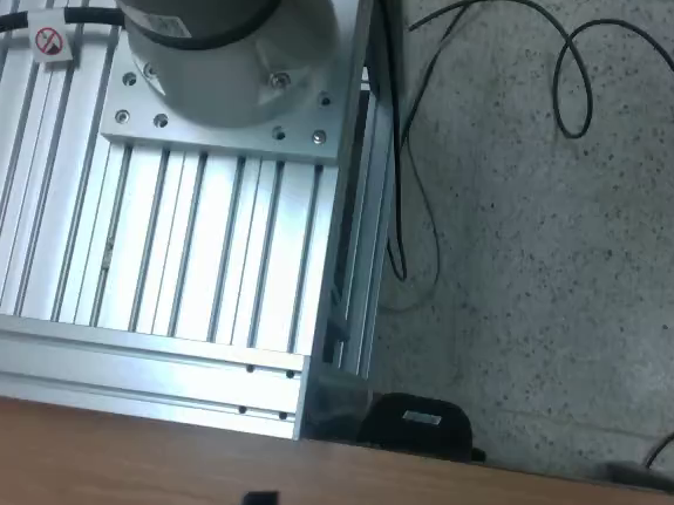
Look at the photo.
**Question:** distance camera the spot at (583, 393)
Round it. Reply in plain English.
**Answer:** Looking through the camera, the spot at (583, 393) is about 124 cm away.

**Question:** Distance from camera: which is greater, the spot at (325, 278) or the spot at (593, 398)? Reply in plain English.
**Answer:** In this photo, of the spot at (325, 278) and the spot at (593, 398), the more distant one is the spot at (593, 398).

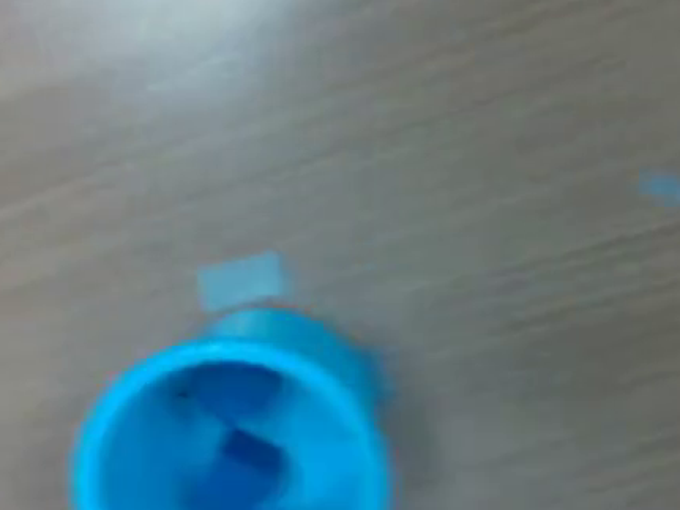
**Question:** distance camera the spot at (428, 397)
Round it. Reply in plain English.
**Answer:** Looking through the camera, the spot at (428, 397) is about 37 cm away.

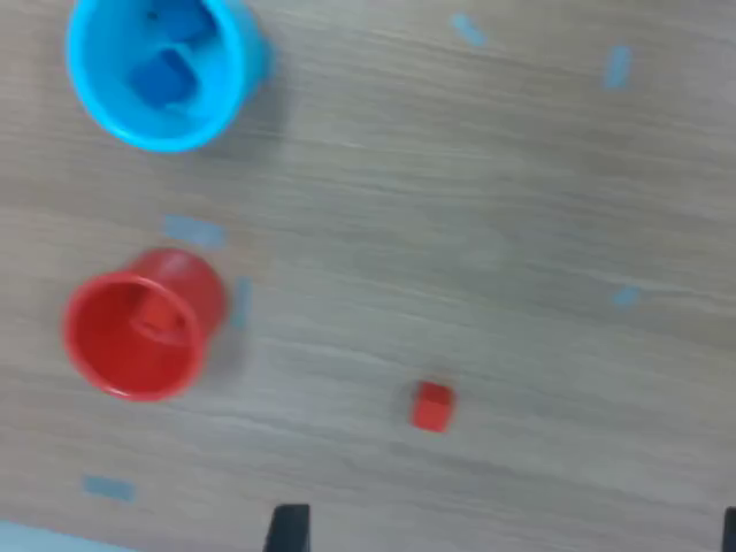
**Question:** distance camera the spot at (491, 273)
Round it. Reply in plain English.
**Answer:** Looking through the camera, the spot at (491, 273) is about 49 cm away.

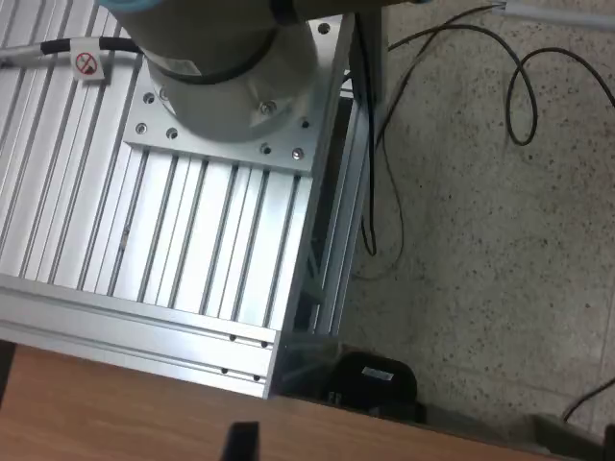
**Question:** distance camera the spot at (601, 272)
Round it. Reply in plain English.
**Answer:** Looking through the camera, the spot at (601, 272) is about 125 cm away.

